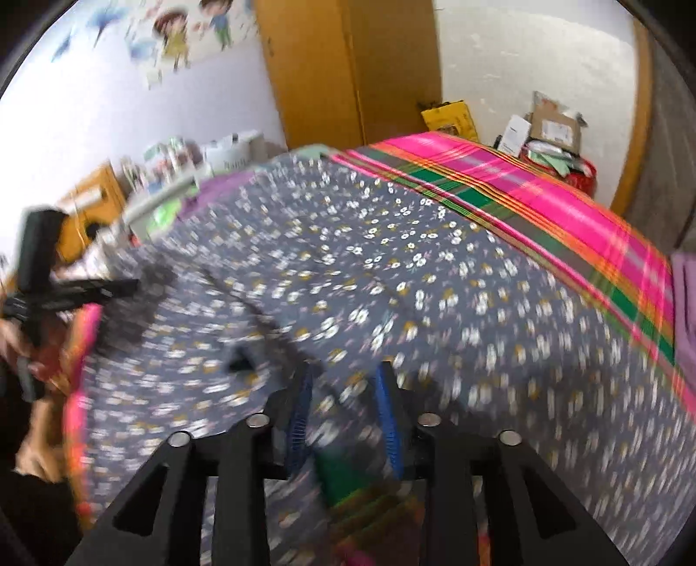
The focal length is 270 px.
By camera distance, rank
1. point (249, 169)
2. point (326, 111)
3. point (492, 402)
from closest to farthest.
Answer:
point (492, 402) → point (249, 169) → point (326, 111)

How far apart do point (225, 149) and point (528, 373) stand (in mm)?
1485

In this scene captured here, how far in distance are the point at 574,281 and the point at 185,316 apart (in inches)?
14.01

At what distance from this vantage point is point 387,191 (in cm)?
27.5

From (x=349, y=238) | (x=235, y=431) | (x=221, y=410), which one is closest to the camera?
(x=235, y=431)

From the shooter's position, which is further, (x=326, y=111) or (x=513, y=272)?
(x=326, y=111)

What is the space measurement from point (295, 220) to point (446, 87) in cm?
134.2

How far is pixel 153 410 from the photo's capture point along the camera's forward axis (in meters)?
0.152

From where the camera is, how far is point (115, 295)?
0.645 ft

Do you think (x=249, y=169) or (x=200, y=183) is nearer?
(x=200, y=183)

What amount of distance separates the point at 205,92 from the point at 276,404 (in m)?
1.722

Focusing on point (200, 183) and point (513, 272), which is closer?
point (513, 272)

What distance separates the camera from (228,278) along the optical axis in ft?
0.764

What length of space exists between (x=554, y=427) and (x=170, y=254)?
0.397 m

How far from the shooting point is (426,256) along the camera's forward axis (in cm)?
21.1

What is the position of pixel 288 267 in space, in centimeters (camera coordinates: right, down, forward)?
(-5.0, -2.6, 22.6)

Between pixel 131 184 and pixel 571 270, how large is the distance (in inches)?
68.78

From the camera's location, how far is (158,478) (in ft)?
0.156

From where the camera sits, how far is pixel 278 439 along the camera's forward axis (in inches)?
2.79

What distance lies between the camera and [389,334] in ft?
0.534

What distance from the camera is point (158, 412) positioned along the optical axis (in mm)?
151

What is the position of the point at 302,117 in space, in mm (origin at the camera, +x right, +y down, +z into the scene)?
(-216, -871, 1068)

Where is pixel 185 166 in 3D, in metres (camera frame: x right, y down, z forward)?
(-0.794, -0.648, 1.032)
